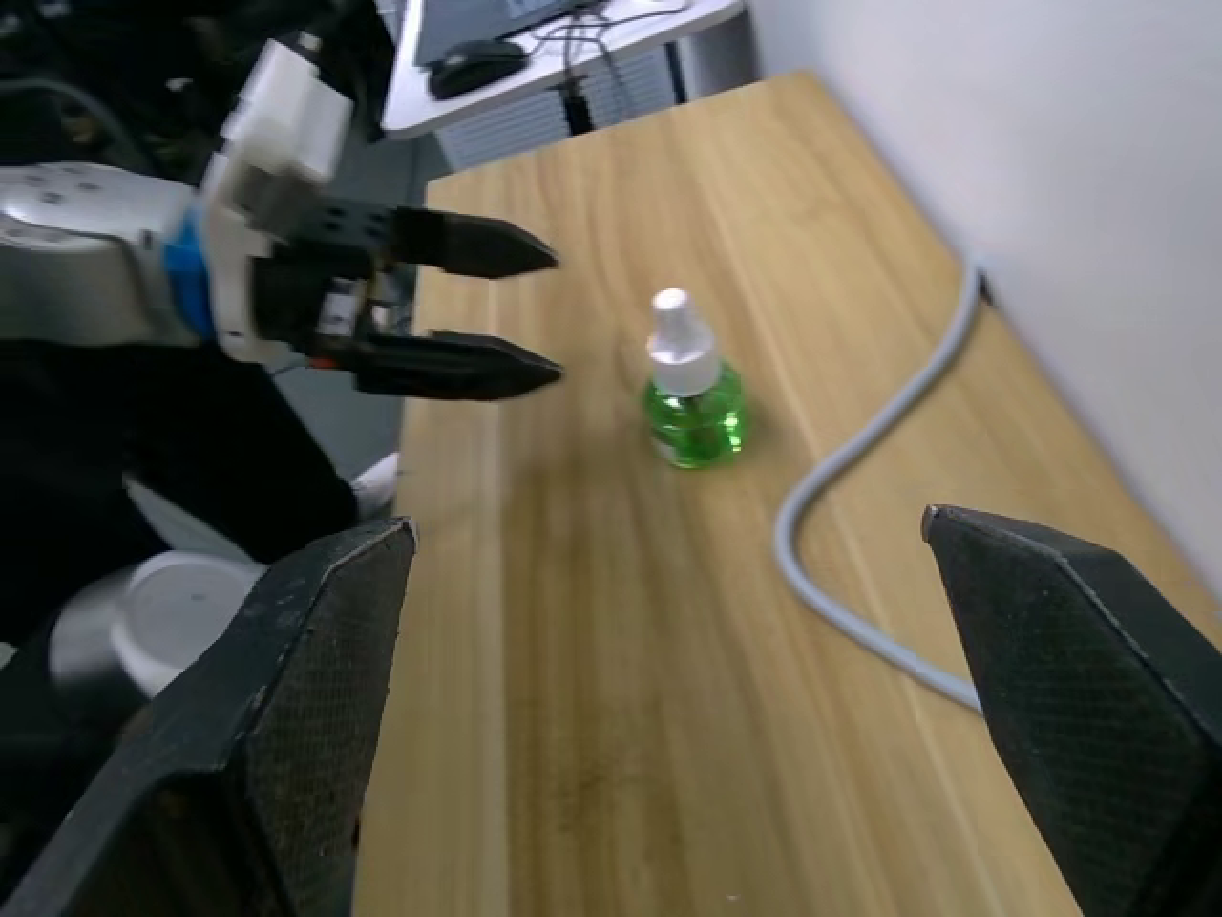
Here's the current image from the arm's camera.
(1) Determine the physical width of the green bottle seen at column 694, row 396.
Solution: 3.6 centimeters wide.
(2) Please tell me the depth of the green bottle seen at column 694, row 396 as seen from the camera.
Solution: 30.0 centimeters from the camera.
